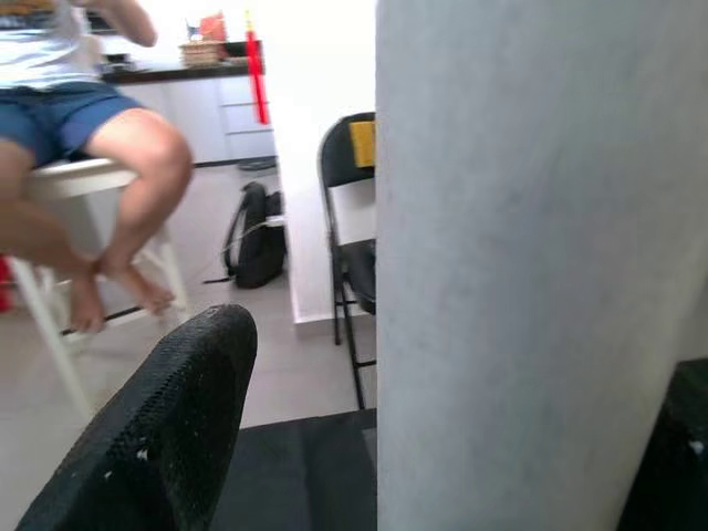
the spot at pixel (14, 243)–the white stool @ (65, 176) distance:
17 centimetres
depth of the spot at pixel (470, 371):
5 centimetres
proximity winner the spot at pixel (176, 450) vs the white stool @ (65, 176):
the spot at pixel (176, 450)
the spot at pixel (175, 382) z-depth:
7 centimetres
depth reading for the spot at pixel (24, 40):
91 centimetres
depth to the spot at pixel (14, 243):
90 centimetres
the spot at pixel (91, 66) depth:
103 centimetres
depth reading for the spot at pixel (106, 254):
108 centimetres
